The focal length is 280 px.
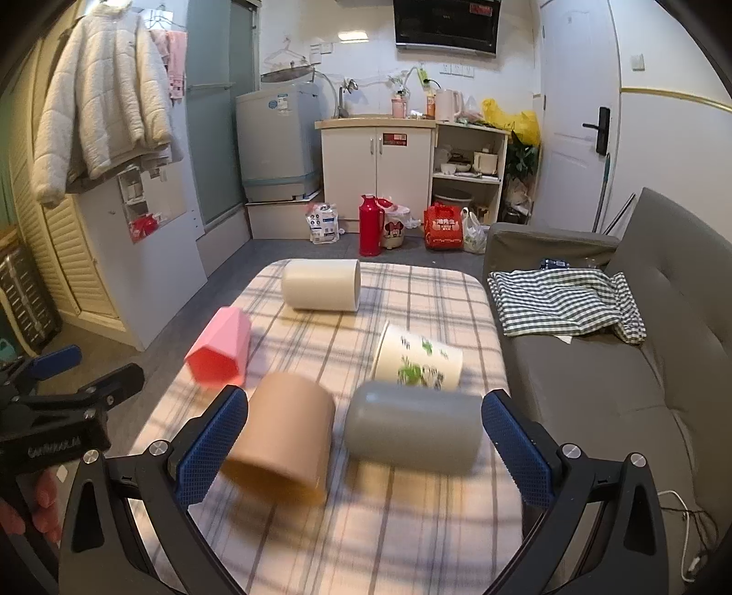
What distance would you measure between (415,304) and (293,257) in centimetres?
139.6

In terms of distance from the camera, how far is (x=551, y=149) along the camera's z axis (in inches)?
52.68

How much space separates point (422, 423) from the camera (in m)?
0.187

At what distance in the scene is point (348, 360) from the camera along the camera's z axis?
1.062ft

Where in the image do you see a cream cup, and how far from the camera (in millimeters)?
(320, 285), 359 millimeters

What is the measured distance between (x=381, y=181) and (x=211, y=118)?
117.9cm

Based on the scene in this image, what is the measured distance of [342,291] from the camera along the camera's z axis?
1.175 ft

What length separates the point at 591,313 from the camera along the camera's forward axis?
606 mm

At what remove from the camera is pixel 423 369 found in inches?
9.71

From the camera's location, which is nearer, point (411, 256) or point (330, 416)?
point (330, 416)

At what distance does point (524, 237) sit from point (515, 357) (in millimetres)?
463

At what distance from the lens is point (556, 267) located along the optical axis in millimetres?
799

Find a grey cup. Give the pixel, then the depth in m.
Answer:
[412, 426], 0.187 m

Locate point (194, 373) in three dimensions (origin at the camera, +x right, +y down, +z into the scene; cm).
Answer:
(-18.8, 7.3, 26.2)

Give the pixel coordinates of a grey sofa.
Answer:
[618,366]

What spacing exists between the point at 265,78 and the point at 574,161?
2209 mm

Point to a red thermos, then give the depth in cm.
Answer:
(369, 224), 154.5 cm

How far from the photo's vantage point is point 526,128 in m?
1.359

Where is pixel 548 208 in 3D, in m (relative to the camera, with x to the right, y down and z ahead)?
(1.207, -0.653, 1.497)

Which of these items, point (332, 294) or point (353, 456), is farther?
point (332, 294)

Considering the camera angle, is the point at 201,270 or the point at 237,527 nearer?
the point at 237,527

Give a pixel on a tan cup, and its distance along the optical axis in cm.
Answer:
[284,444], 16.0 cm

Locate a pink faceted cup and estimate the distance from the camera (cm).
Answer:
(220, 353), 25.6 cm
